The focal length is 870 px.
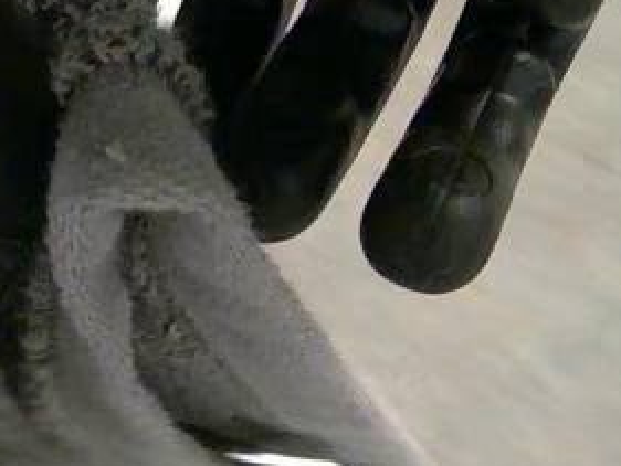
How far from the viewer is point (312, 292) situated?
29.21 inches

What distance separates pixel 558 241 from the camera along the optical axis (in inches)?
26.02

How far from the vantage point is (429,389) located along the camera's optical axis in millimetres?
670

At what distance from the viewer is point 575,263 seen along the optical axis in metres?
0.651

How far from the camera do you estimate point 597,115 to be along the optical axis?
0.676m

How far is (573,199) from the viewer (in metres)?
0.666

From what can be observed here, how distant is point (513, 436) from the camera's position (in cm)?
63.2

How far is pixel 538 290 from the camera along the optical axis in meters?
0.657

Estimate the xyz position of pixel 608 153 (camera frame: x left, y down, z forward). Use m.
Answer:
(-0.206, -0.054, 0.664)

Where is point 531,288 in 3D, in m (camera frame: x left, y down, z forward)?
(-0.155, 0.041, 0.660)

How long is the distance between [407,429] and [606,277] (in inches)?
6.90

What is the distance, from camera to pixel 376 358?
2.287 feet

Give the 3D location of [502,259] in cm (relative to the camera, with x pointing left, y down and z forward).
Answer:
(-13.8, 2.1, 67.6)
